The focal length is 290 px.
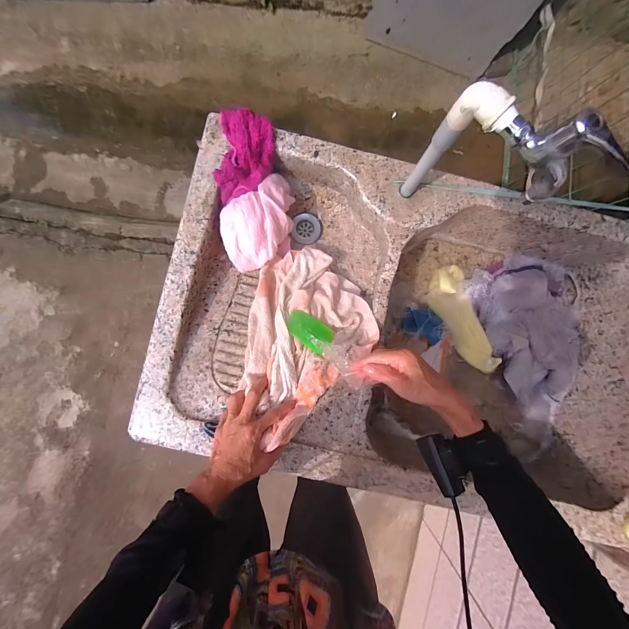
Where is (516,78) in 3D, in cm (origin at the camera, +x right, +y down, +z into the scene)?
(90.7, -106.4, 130.4)

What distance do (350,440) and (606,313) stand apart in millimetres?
598

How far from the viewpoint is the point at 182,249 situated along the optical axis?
0.46 m

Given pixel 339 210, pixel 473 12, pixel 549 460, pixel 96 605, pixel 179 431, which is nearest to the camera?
pixel 96 605

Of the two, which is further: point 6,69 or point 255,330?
point 6,69

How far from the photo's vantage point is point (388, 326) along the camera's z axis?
632mm

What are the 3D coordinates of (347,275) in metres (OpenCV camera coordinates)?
(0.062, -0.074, 0.547)

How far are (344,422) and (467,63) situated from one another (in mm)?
1619

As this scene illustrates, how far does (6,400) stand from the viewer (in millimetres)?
1025

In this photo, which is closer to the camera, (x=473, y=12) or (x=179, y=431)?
(x=179, y=431)

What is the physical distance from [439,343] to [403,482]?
0.30 m

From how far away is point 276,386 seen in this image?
446 mm

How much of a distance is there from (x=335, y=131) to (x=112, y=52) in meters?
0.99

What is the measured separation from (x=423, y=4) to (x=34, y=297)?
183.2cm

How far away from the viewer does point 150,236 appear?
115.4 cm

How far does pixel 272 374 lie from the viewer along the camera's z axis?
1.481 ft

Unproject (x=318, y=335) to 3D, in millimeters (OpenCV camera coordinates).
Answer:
(6, 35, 479)

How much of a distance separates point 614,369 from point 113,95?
188.2 cm

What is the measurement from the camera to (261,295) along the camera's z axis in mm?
486

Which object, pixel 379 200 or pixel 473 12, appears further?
pixel 473 12

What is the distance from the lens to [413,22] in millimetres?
1158

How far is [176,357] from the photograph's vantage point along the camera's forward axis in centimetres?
46.4

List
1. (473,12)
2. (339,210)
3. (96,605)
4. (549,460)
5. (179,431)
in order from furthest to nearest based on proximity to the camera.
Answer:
(473,12), (549,460), (339,210), (179,431), (96,605)
